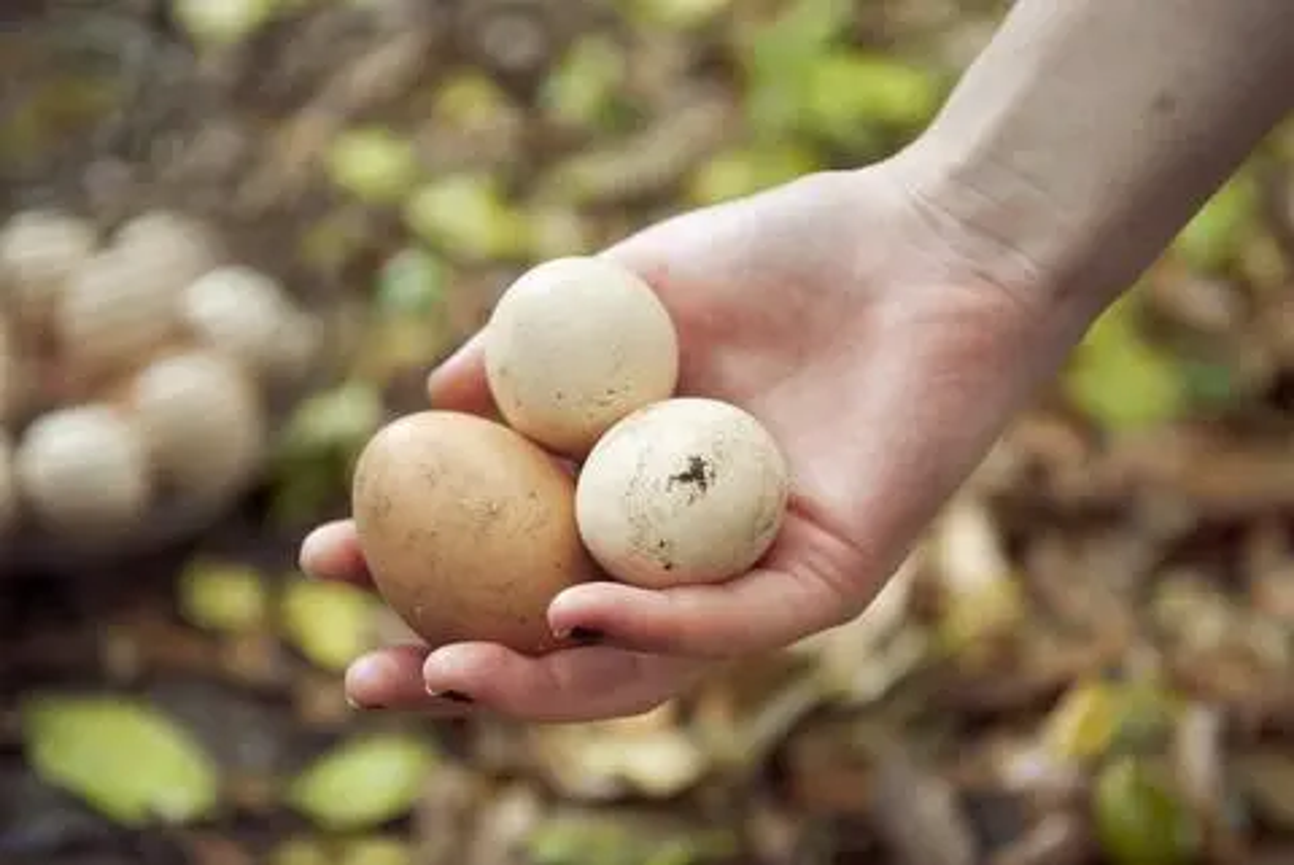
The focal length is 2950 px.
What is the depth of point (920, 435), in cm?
62.9
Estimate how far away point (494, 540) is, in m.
0.587
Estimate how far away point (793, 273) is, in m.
0.652
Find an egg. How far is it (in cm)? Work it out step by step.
Pixel: (467, 529)
Endpoints: (381, 429), (559, 645)
Span in pixels = sqrt((559 - 381)^2 + (645 - 429)^2) = 280 px
True span: about 5.6 cm
Distance from the camera = focal length * true span / span in pixels = 2950 * 5.6 / 280 = 59.0 cm
